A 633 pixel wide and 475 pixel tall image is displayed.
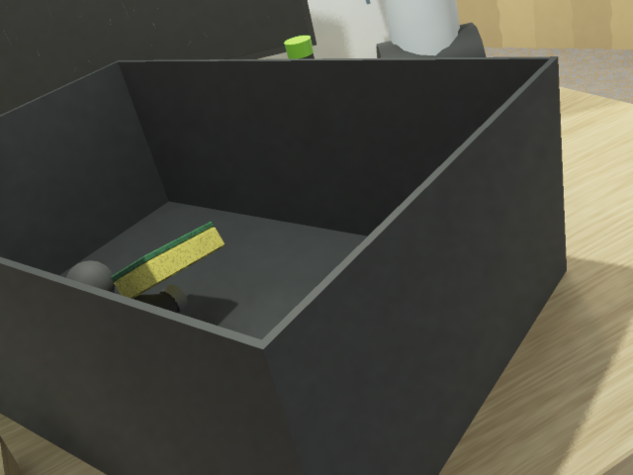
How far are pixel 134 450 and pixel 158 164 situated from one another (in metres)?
0.57

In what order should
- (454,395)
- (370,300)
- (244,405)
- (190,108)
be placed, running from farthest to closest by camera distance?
(190,108), (454,395), (370,300), (244,405)

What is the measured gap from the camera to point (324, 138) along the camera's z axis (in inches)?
30.77

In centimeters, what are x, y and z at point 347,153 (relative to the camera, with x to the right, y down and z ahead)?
(3.5, -9.4, 77.4)

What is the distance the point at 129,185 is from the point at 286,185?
0.26m

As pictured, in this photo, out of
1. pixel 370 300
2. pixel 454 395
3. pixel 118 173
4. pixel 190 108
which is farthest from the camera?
pixel 118 173

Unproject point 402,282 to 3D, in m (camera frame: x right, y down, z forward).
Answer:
(0.053, 0.028, 0.425)

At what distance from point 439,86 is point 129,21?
571mm

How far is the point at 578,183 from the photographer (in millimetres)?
830

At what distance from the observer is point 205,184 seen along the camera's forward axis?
37.87 inches

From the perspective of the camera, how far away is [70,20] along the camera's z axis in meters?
1.02

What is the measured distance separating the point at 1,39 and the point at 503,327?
2.813 ft

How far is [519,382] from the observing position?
574 millimetres

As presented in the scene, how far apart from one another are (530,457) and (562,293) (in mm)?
203

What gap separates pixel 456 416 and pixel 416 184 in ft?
0.95

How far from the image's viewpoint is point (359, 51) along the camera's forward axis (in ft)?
4.67

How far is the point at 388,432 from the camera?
440 mm

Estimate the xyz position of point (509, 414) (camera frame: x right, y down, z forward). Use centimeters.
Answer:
(15.4, 14.0, 54.8)

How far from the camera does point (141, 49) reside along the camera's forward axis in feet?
3.44

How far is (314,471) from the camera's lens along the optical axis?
378 millimetres

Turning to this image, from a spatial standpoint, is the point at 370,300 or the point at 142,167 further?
the point at 142,167
